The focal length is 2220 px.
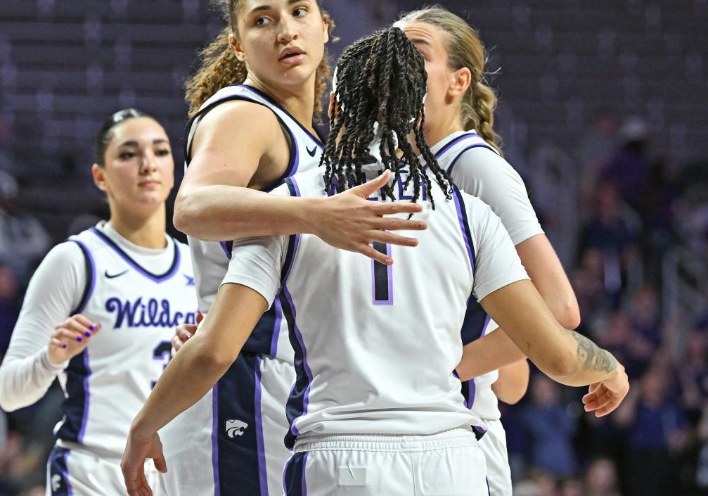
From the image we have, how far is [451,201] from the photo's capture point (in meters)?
4.92

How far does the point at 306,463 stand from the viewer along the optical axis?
4701mm

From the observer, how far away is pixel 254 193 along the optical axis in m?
4.90

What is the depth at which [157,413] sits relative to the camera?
16.0 feet

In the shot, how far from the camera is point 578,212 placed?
2393cm

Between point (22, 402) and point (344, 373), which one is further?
point (22, 402)

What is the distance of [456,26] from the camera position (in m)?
6.68

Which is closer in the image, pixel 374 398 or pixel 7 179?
pixel 374 398

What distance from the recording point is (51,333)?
840 cm

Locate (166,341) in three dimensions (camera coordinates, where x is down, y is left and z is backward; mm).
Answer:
(358, 718, -8479)

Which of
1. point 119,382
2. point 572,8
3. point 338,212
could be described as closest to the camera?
point 338,212

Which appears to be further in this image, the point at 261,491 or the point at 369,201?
the point at 261,491

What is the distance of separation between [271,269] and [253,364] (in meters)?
1.31

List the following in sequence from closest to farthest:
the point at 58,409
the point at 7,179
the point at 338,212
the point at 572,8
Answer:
1. the point at 338,212
2. the point at 58,409
3. the point at 7,179
4. the point at 572,8

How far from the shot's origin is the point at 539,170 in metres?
24.1

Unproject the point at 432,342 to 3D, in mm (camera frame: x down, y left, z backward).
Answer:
(202, -166, -4722)

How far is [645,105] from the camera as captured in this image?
96.4 feet

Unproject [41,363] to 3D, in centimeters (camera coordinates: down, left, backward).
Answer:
(42, 113, -800)

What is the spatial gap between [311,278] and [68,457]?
3.61 metres

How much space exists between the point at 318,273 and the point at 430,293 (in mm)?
243

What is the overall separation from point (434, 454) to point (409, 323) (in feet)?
0.92

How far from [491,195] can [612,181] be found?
1829 centimetres

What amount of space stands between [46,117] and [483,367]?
834 inches
